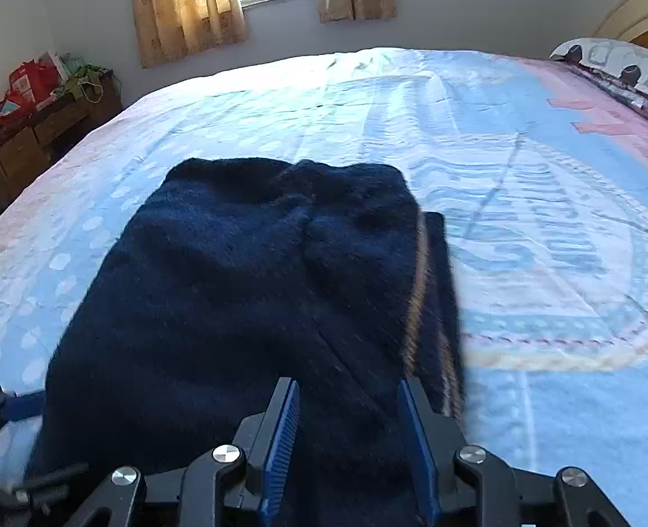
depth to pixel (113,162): 56 cm
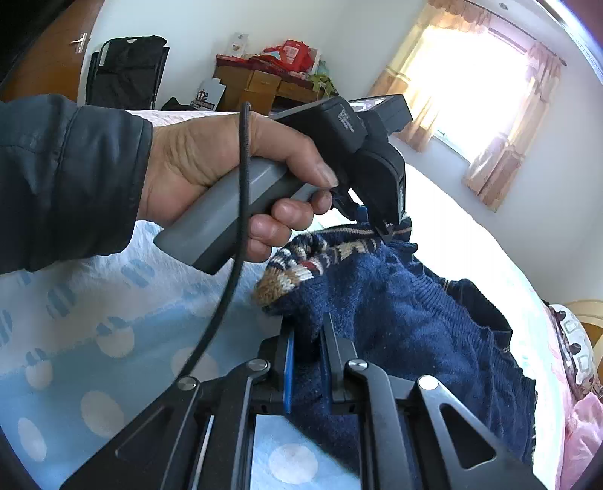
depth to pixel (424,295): 22 cm
